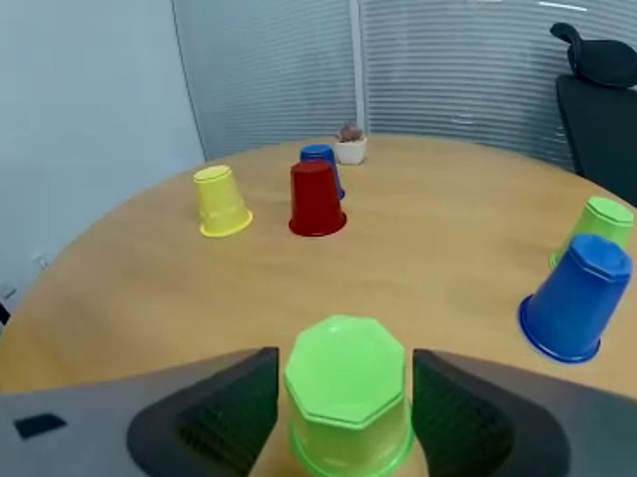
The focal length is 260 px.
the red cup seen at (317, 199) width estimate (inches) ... 2.1
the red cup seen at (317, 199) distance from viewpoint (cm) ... 30.2
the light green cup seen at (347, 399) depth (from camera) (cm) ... 9.5
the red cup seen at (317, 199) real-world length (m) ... 0.089
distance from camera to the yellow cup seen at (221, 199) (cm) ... 31.6
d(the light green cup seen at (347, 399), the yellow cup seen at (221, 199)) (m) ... 0.286
